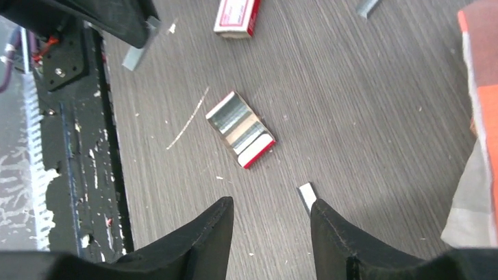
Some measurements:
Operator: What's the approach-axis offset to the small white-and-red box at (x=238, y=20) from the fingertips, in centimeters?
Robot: Looks like 22.3 cm.
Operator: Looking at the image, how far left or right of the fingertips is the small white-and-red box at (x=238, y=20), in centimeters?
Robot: My estimate is 3.4 cm left.
